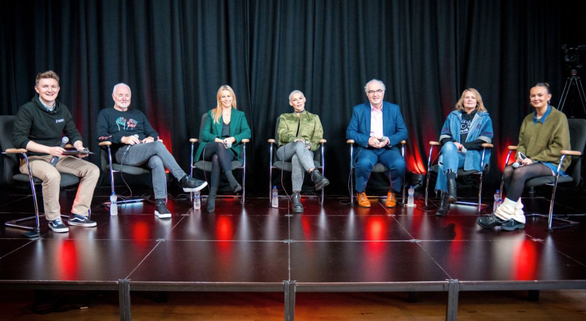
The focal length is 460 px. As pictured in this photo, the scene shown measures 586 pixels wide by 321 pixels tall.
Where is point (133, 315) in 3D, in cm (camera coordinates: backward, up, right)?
(-267, -90, -93)

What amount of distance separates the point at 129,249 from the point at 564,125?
3.45m

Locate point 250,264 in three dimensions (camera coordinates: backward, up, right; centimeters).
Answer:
(-278, -63, -26)

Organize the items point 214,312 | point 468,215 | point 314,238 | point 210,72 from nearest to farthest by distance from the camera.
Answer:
point 214,312, point 314,238, point 468,215, point 210,72

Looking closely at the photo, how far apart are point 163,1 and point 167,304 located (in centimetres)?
384

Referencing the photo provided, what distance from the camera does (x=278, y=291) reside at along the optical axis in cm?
255

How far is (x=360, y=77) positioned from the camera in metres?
5.51

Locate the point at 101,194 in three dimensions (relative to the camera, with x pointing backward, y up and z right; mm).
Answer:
(-5000, -372, -2086)

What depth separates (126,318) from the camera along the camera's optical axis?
2422 mm

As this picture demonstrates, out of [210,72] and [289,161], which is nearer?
[289,161]

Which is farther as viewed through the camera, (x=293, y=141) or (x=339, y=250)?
(x=293, y=141)

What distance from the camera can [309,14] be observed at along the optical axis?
5391 mm

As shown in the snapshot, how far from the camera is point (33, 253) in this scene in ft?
9.78

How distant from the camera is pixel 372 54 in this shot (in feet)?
18.2

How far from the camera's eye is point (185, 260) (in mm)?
2852

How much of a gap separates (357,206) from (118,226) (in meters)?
2.19

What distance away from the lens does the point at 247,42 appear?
543 cm

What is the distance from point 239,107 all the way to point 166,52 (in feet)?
3.52

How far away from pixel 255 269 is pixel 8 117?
8.50ft

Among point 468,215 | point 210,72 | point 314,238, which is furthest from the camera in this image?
point 210,72

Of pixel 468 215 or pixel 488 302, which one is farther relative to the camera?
pixel 468 215

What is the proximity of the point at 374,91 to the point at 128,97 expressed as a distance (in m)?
2.45

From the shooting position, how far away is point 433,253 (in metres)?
3.00
